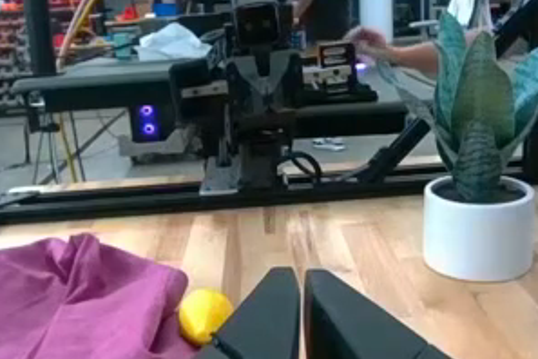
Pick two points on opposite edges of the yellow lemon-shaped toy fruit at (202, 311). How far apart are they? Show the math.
True size ≈ 4.0 cm
Opposite edges: (183, 336), (218, 292)
Apparent size = sqrt((218 - 183)^2 + (336 - 292)^2) = 56 px
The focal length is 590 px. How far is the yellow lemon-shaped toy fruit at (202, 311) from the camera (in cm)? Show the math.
Depth = focal length * true size / apparent size = 590 * 4.0 / 56 = 42.1 cm
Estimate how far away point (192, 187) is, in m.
0.820
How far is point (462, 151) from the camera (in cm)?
52.9
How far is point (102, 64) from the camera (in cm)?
120.8
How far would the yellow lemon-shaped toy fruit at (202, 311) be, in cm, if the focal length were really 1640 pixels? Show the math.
Depth = focal length * true size / apparent size = 1640 * 4.0 / 56 = 117.1 cm
